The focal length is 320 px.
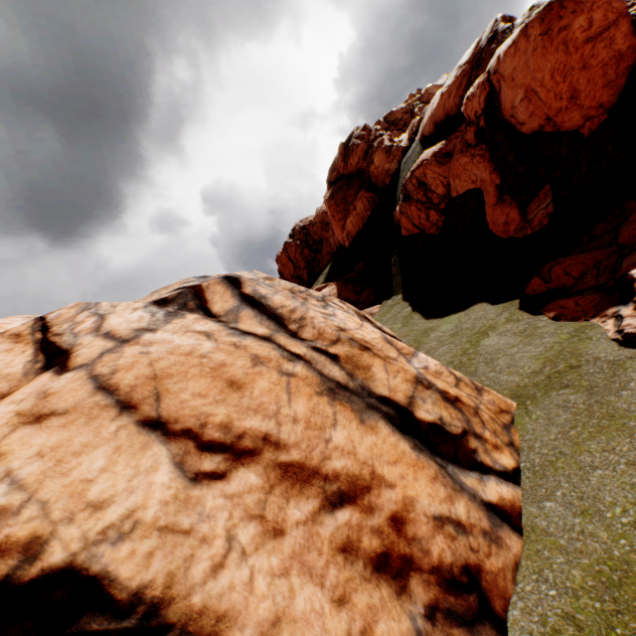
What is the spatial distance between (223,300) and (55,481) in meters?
4.27

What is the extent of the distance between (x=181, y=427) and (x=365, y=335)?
4863 millimetres

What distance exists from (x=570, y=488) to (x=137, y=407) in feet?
23.1

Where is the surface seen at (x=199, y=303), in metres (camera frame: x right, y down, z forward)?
(-2.48, -0.30, 6.64)

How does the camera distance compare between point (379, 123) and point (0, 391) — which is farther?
point (379, 123)

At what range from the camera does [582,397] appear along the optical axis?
6918 millimetres

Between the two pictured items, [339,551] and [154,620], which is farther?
[339,551]

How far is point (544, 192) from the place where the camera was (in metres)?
13.5

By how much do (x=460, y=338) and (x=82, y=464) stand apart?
471 inches

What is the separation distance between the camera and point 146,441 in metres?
3.87

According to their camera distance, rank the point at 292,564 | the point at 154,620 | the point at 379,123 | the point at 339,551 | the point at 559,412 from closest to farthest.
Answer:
the point at 154,620 < the point at 292,564 < the point at 339,551 < the point at 559,412 < the point at 379,123

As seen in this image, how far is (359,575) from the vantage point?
3.82 meters

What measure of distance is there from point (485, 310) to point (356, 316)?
21.9 ft

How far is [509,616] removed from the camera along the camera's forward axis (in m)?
4.29

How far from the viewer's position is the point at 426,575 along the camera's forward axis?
417 cm

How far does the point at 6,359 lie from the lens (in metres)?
4.99

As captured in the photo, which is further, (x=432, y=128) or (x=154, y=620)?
(x=432, y=128)

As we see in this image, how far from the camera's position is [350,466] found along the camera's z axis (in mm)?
4867

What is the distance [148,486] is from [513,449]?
6774 mm

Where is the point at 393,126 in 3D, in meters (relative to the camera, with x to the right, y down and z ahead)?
(15.68, -39.97, 66.44)

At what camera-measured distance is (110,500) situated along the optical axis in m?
3.23

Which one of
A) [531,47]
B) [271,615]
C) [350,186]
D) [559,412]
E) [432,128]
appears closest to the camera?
[271,615]

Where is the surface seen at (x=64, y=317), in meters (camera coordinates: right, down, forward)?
(-4.74, -0.01, 5.94)
